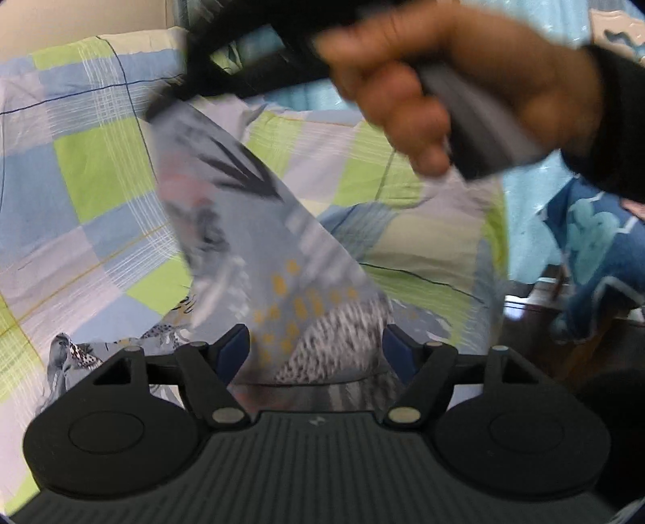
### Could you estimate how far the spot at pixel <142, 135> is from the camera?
43.4 cm.

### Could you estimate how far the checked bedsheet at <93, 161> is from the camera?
35.5 cm.

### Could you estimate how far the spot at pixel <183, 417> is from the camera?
5.7 cm.

